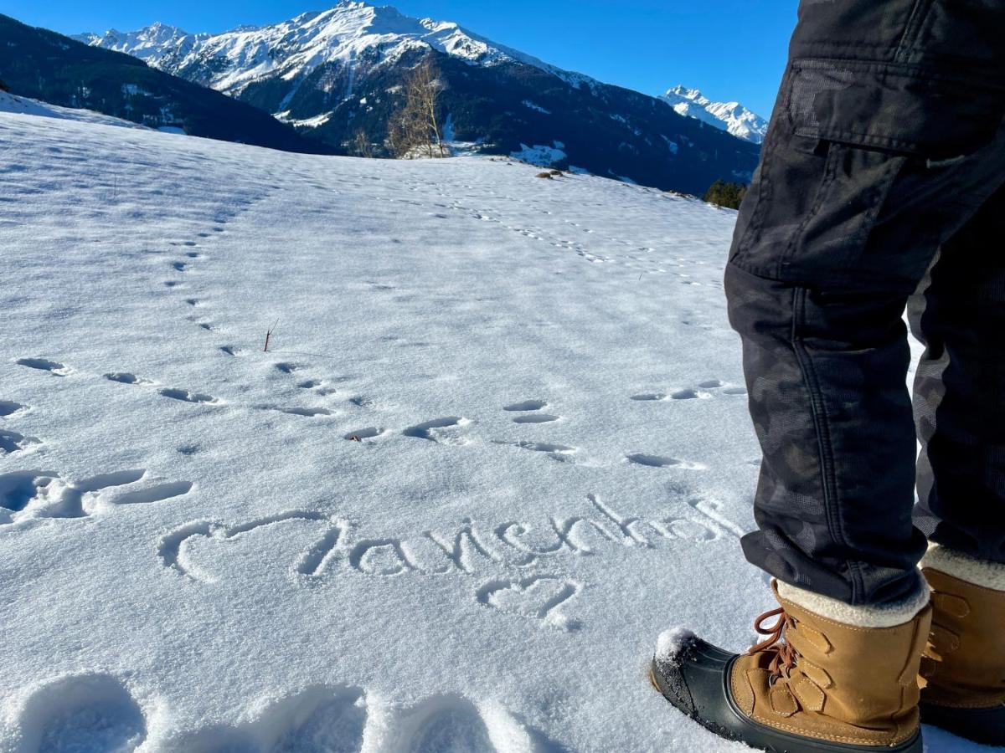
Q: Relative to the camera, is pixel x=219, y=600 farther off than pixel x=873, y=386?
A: yes
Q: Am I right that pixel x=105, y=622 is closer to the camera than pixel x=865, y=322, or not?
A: no
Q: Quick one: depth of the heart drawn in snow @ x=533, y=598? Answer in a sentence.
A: The photo places the heart drawn in snow @ x=533, y=598 at a depth of 1.077 meters.
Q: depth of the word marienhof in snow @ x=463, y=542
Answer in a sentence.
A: The camera is separated from the word marienhof in snow @ x=463, y=542 by 1.198 meters.
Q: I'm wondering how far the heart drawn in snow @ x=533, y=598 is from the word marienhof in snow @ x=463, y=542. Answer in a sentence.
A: The distance separating the word marienhof in snow @ x=463, y=542 and the heart drawn in snow @ x=533, y=598 is roughly 0.166 meters.
